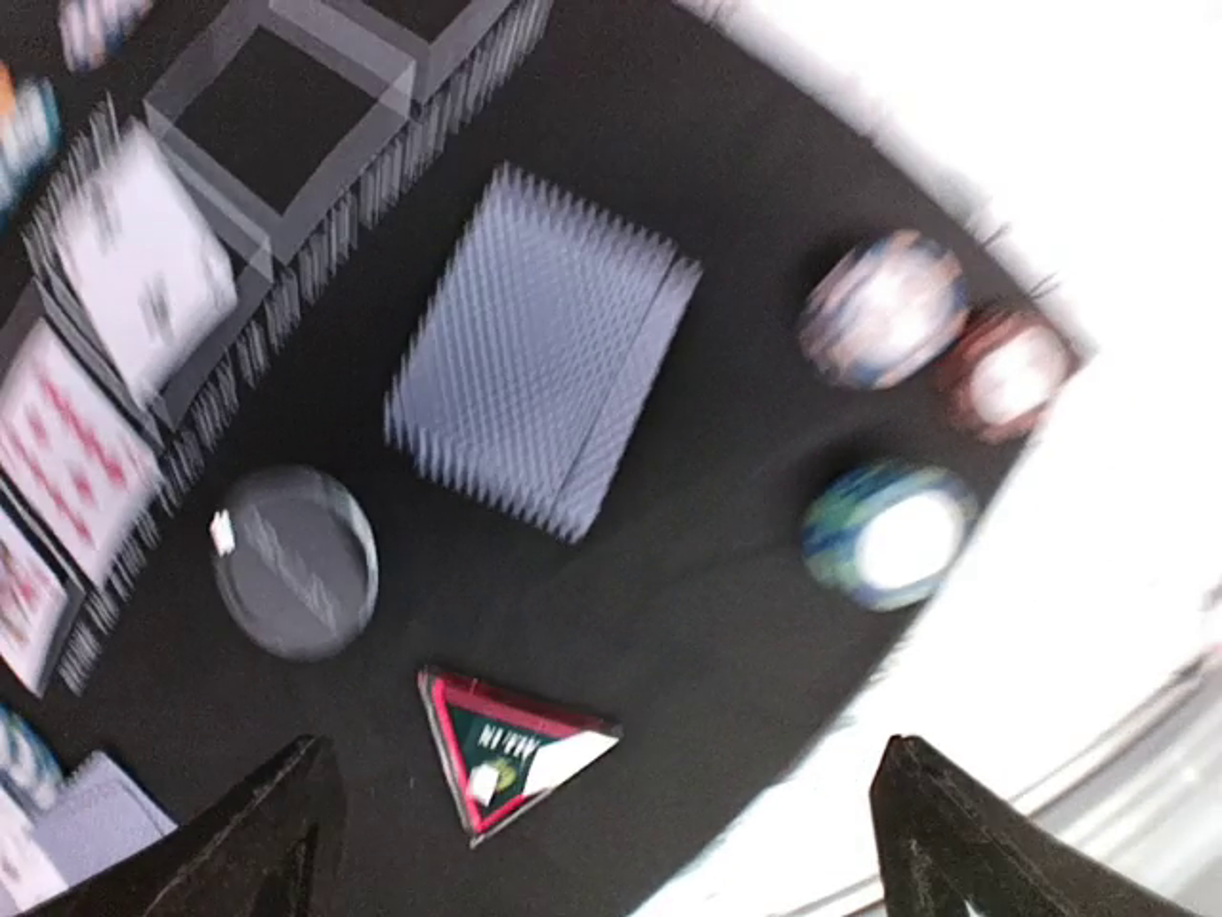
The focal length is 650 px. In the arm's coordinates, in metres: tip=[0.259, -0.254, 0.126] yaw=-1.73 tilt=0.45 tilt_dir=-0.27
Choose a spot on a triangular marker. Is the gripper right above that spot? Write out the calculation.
Triangular marker: pixel (506, 746)
Going straight down, the gripper lands at: (591, 609)
Error right in the picture ≈ -0.029 m
Error up in the picture ≈ -0.050 m
Picture right, in the arm's axes = (cos(yaw), sin(yaw)) = (cos(-1.73), sin(-1.73)) = (-0.159, -0.987)
Picture up, in the arm's axes = (-sin(yaw), cos(yaw)) = (0.987, -0.159)
Move = error right × picture right + error up × picture up = -0.029 × (-0.159, -0.987) + (-0.050) × (0.987, -0.159) = (-0.045, 0.037) m
Target = tip + move = (0.259, -0.254) + (-0.045, 0.037) = (0.214, -0.217) m
Distance to move = √((-0.045)² + 0.037²) = 0.058 m
Lined up (within 0.02 m)? 0.058 ≥ 0.02, so no
